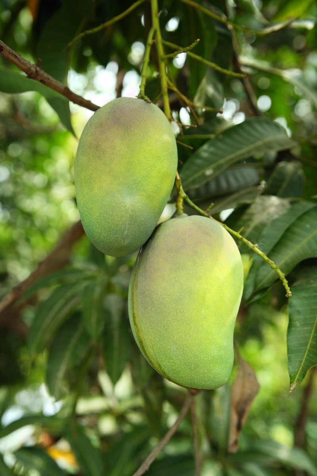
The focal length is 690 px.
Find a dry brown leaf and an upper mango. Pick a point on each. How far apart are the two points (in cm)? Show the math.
Dry brown leaf: pixel (240, 400), depth ≈ 59.2 cm
Upper mango: pixel (124, 173), depth ≈ 46.7 cm
Offset in the image plane ≈ 20.5 cm
Depth offset = 59.2 - 46.7 = 12.5 cm
Distance = √(offset in the image plane² + depth offset²) = √(20.5² + 12.5²) = 24.0 cm
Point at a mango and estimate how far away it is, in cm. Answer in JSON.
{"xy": [186, 301], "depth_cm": 45.7}
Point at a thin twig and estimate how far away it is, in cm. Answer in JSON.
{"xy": [241, 238], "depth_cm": 51.8}
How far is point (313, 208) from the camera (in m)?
0.601
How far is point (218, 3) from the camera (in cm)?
76.6
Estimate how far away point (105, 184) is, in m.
0.466
